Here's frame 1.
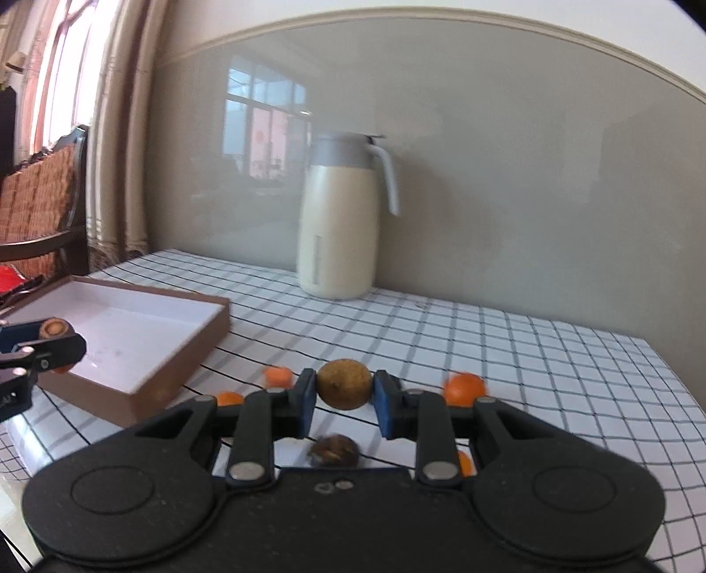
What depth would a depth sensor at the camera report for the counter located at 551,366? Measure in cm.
37.6 cm.

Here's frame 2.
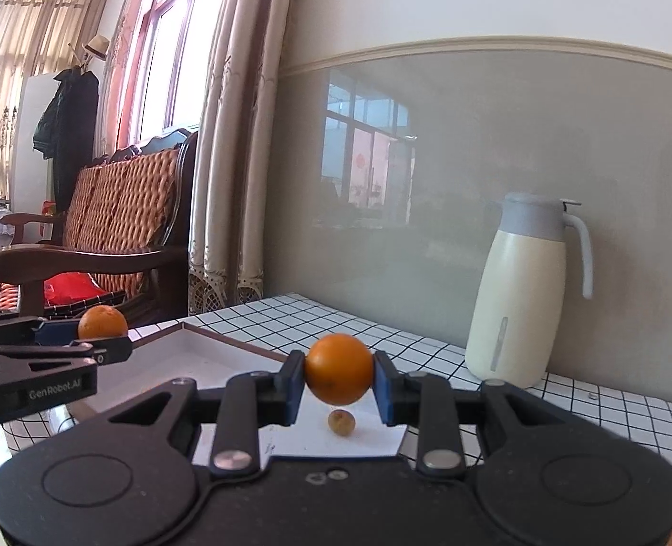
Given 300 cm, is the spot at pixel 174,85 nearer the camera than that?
Yes.

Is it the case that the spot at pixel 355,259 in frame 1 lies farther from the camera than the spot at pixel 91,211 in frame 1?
No.

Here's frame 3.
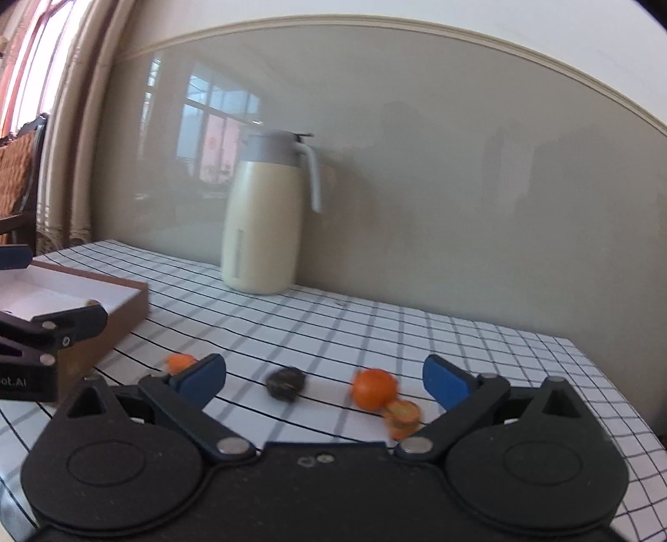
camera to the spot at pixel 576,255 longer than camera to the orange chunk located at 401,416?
Yes.

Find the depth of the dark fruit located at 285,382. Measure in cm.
25.7 cm.

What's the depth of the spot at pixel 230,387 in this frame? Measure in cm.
26.9 cm.

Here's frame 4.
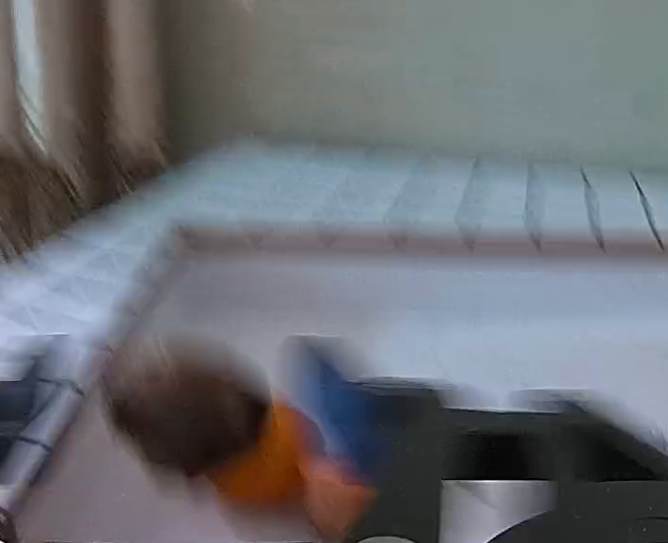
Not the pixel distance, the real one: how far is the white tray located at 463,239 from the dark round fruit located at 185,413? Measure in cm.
22.3 cm.

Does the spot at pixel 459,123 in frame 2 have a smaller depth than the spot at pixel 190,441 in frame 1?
No.

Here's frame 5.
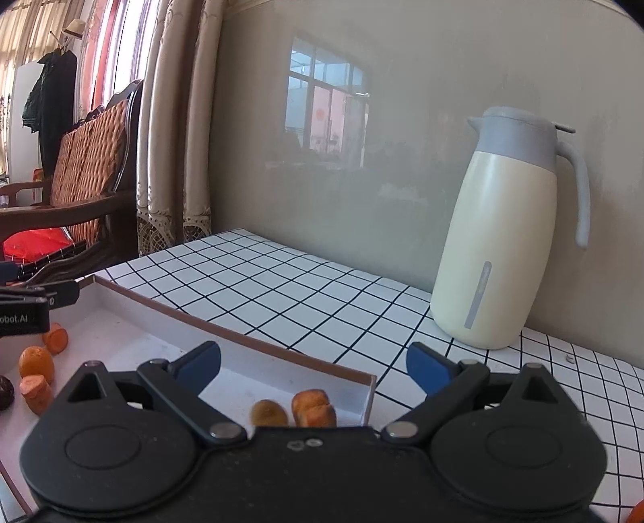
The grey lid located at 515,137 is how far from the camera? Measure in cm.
23.1 cm.

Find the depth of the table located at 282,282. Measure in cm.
42.5 cm.

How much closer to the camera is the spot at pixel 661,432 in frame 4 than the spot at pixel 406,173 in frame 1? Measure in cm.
28.7 cm.

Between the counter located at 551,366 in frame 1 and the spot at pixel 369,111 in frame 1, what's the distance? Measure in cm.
51.8 cm.

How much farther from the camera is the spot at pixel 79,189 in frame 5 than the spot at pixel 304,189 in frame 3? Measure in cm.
31.3 cm.

